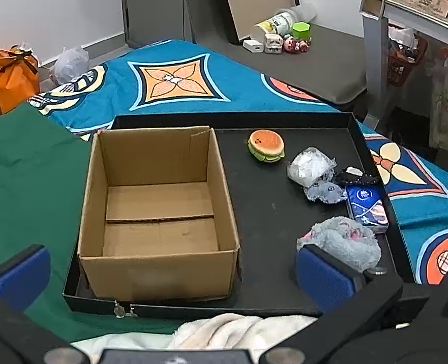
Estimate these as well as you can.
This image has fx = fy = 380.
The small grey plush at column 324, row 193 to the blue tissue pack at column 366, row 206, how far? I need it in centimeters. Around 6.2 centimeters.
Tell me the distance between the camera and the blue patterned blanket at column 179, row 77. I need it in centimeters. Around 76.8 centimeters.
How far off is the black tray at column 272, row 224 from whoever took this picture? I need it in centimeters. Around 50.7 centimeters.
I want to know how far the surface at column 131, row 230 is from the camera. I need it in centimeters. Around 47.5 centimeters.
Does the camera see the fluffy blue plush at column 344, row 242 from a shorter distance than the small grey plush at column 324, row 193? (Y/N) Y.
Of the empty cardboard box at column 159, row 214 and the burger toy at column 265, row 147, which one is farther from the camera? The burger toy.
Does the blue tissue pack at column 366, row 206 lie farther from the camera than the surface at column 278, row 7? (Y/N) N.
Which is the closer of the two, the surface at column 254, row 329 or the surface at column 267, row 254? The surface at column 254, row 329.
